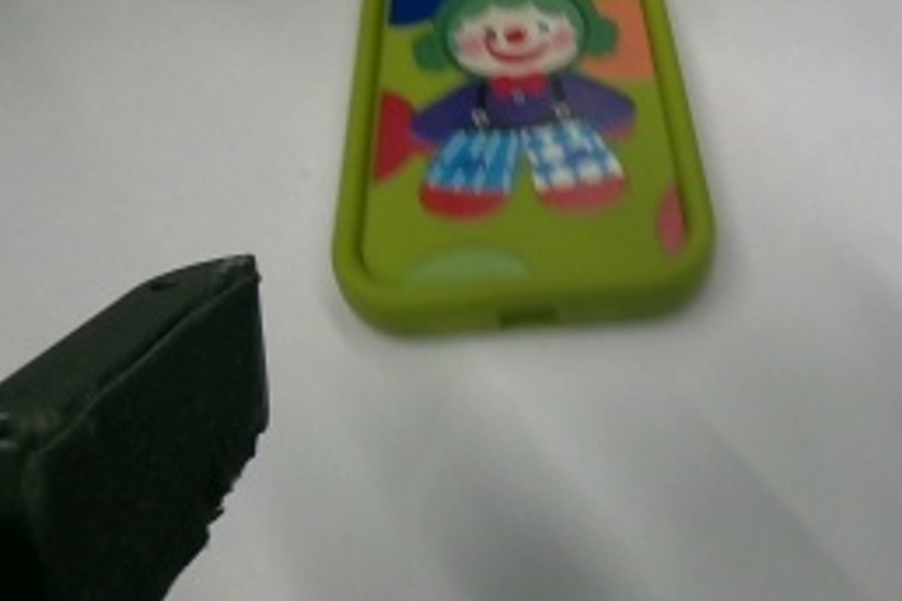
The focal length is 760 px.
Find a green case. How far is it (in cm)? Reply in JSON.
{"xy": [522, 218], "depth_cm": 15.1}
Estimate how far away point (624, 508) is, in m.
0.130
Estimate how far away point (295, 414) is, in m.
0.142
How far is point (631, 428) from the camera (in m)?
0.138
